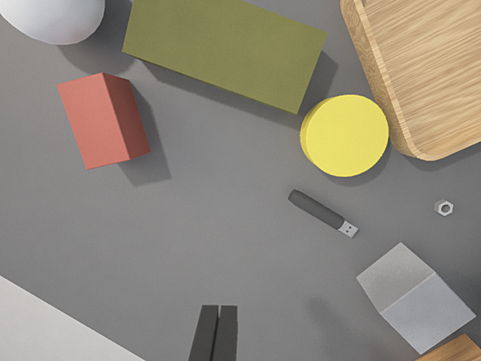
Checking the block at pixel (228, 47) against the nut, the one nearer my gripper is the block.
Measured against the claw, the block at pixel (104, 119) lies left.
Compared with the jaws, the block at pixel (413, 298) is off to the right.
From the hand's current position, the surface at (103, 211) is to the left.
